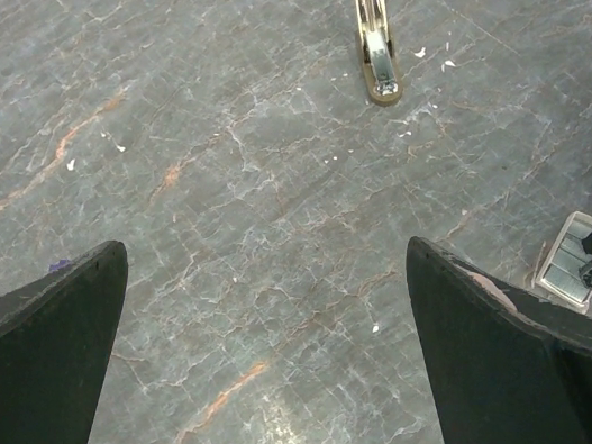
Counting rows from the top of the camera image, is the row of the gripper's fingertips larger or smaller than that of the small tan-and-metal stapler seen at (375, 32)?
The row number is larger for the gripper's fingertips.
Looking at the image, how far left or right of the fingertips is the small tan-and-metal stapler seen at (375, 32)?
It comes to 3.5 inches to the right.
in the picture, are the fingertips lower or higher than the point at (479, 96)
In the picture, the fingertips appear lower than the point at (479, 96).
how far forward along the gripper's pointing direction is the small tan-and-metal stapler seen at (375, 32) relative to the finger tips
About 10.4 inches along the axis.
